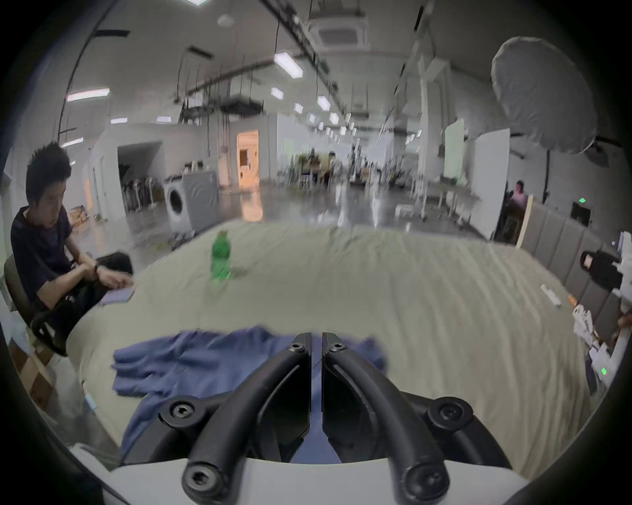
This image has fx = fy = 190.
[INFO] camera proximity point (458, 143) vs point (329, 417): Point (329, 417).
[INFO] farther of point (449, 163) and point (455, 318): Point (449, 163).
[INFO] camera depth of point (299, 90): 5.32 meters.
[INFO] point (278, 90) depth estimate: 5.29 meters.
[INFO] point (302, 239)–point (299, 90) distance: 7.62 meters.
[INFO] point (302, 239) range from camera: 0.80 meters.
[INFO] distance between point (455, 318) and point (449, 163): 4.69 meters.
